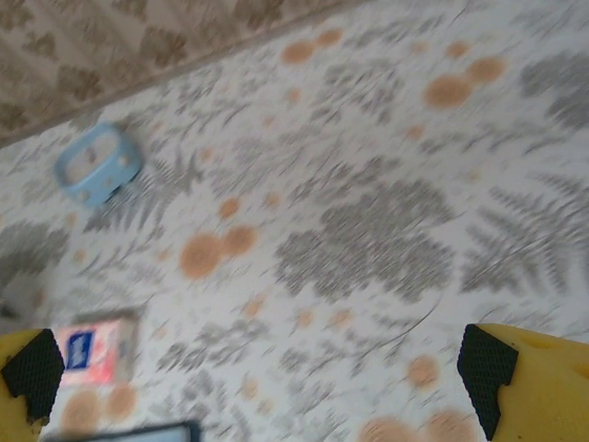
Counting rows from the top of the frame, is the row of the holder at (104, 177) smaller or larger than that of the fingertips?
smaller

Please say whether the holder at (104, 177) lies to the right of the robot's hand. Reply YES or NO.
NO

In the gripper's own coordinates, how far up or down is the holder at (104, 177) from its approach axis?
down 10.5 cm

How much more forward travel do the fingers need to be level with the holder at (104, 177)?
approx. 34.1 cm

